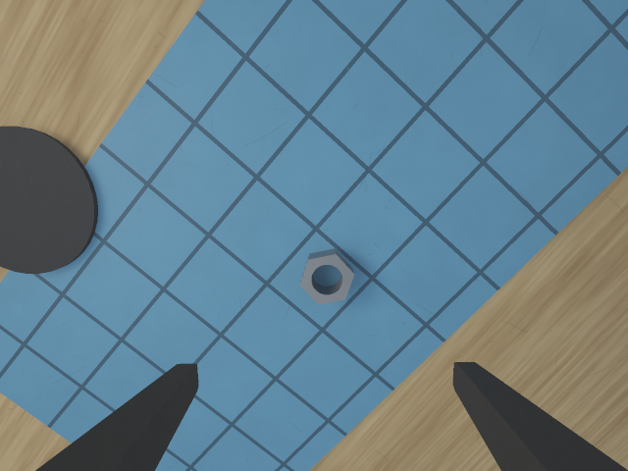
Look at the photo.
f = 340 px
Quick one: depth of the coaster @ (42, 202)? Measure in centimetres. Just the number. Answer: 23.1
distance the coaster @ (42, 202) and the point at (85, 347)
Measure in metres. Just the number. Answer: 0.111
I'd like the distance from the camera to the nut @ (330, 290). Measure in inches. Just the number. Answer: 9.1
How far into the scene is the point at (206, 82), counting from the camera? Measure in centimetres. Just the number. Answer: 21.9
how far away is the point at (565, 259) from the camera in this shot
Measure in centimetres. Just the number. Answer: 23.7
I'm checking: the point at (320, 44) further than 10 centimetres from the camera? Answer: yes
